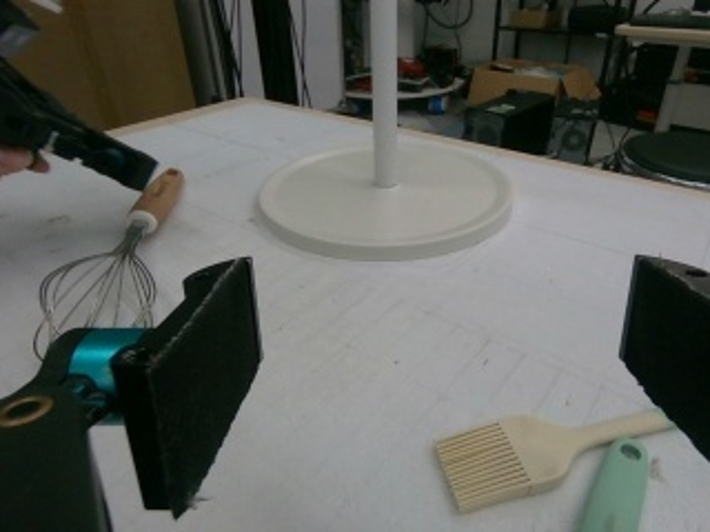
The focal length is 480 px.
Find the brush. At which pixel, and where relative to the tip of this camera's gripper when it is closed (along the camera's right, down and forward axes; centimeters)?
(518,451), offset (4.7, 6.7, 7.3)

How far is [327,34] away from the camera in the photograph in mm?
2551

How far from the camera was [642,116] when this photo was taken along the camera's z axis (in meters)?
2.54

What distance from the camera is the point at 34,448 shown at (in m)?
0.05

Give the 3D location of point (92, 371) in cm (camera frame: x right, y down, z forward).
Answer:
(-3.9, 1.6, 7.5)

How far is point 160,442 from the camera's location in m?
0.07

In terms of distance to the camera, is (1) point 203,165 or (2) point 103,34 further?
(2) point 103,34

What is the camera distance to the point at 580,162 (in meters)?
1.69

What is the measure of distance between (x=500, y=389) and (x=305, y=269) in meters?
0.15

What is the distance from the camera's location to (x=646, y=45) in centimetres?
241.6

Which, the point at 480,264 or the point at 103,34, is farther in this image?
the point at 103,34

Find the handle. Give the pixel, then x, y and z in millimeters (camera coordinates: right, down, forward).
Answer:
(156, 198), at (-154, -53, 386)

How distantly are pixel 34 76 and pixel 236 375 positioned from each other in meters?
2.05

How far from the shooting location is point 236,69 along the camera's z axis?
1.47 metres

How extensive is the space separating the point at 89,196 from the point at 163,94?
1.84 meters

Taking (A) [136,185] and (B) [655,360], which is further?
(A) [136,185]

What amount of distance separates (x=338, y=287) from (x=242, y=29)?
145.4 centimetres

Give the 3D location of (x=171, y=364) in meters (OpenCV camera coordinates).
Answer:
(-0.026, 0.014, 0.070)

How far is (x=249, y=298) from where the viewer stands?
0.327 feet
